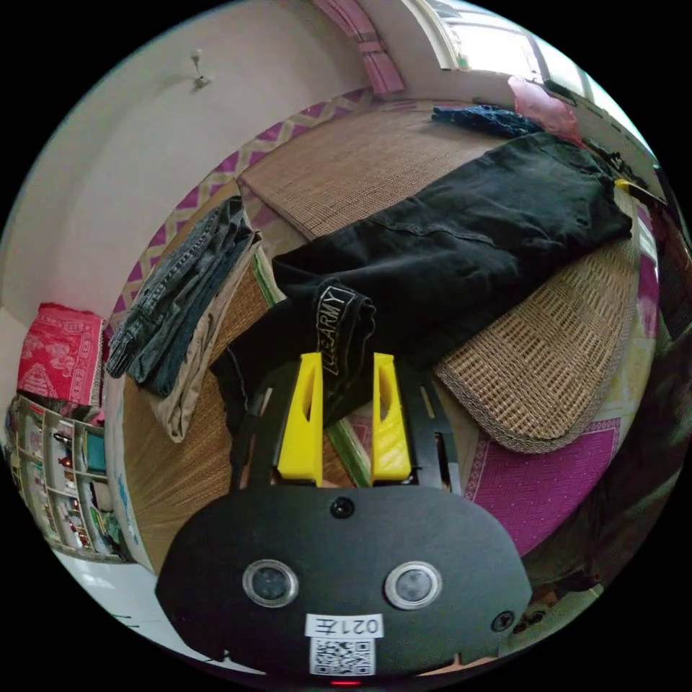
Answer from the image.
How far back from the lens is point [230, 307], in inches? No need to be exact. About 12 in from the camera.
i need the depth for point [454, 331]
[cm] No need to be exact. About 17 cm from the camera.
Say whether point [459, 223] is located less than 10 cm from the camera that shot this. no
